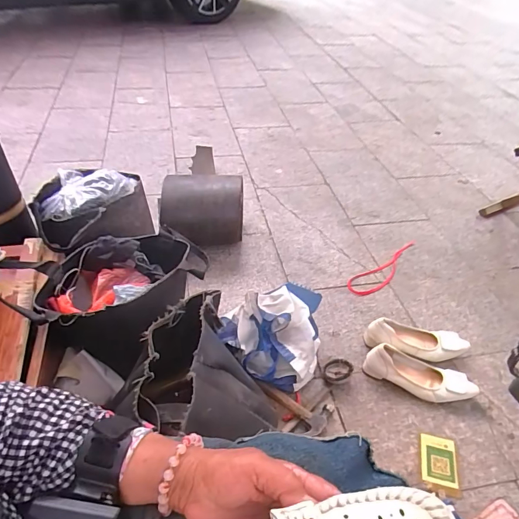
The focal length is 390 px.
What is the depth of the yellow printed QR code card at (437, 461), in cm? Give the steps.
Edge pixels: (436, 436), (440, 486)
True size across the line of sight ≈ 10.0 cm
Size in pixels = √((440 - 436)² + (486 - 436)²) = 50 px
Depth = focal length × true size / size in pixels = 390 × 10.0 / 50 = 78.0 cm
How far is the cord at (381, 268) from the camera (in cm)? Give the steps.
Edge pixels: (346, 286), (413, 244)
True size across the line of sight ≈ 23.8 cm
Size in pixels = √((413 - 346)² + (286 - 244)²) = 79 px
Depth = focal length × true size / size in pixels = 390 × 23.8 / 79 = 117.5 cm
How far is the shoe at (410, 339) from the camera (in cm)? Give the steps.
Edge pixels: (364, 331), (466, 352)
True size across the line of sight ≈ 25.0 cm
Size in pixels = √((466 - 364)² + (352 - 331)²) = 104 px
Depth = focal length × true size / size in pixels = 390 × 25.0 / 104 = 93.8 cm
